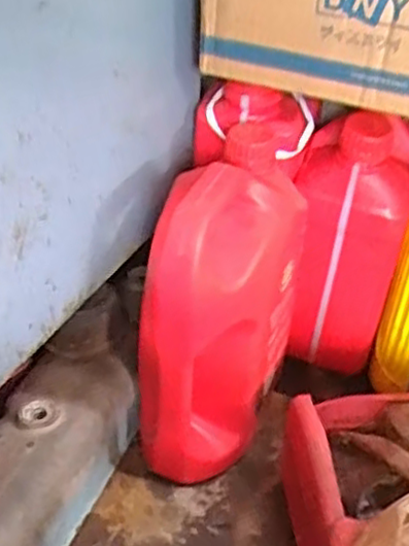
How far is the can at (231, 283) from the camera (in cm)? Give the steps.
Edge pixels: (245, 123), (190, 484)
Real span ~ 33.1 cm
Apparent span = sqrt((245 - 190)**2 + (484 - 123)**2) = 365 px
Focal length ~ 730 px
Distance = focal length * real span / apparent span = 730 * 33.1 / 365 = 66.2 cm
